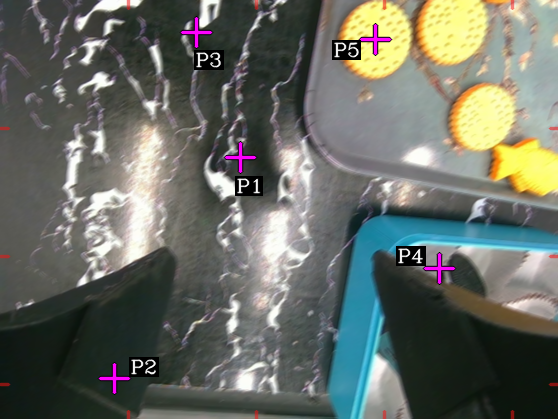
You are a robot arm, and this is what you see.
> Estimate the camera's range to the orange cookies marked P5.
0.221 m.
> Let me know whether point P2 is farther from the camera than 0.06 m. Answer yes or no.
Yes.
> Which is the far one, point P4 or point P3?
Point P4.
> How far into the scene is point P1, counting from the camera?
0.243 m.
